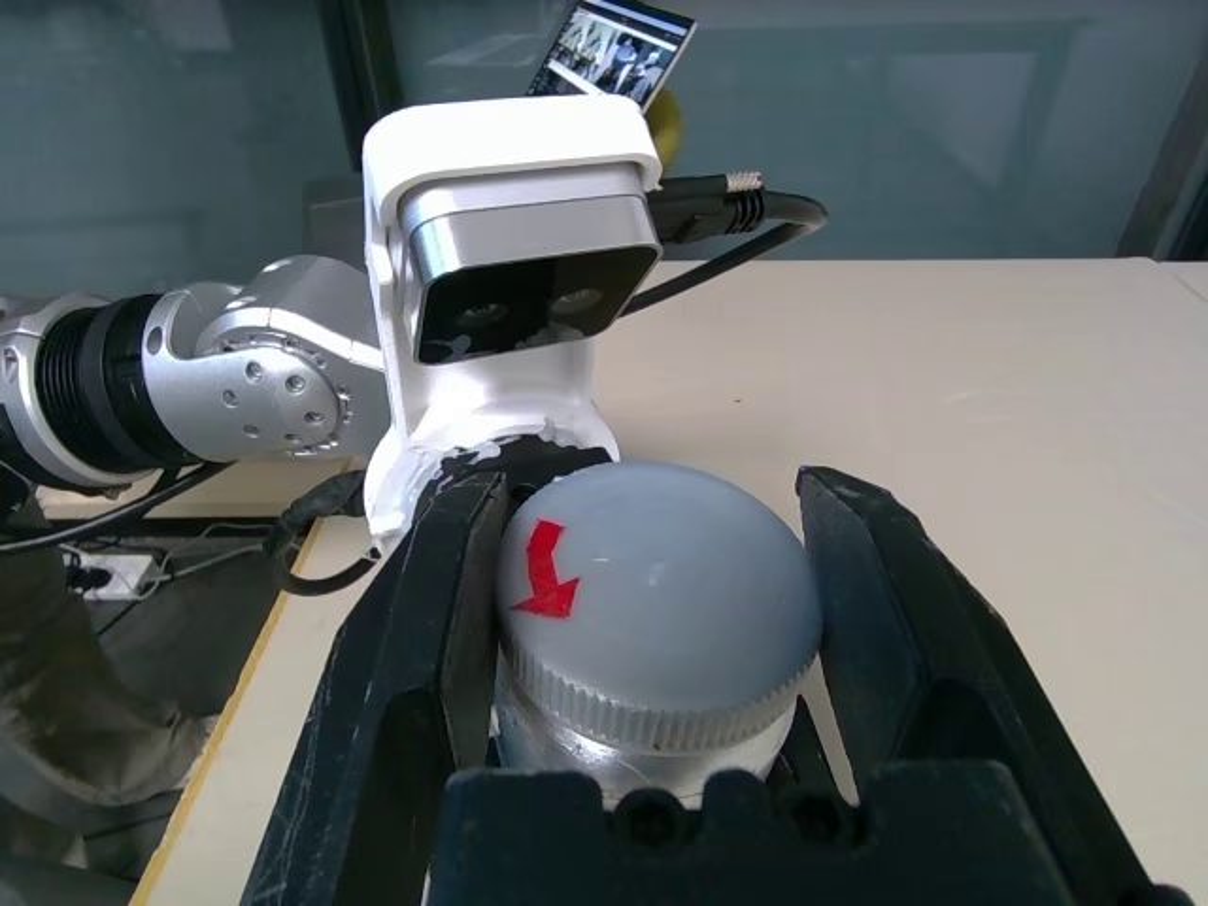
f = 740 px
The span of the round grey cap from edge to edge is 5 cm.
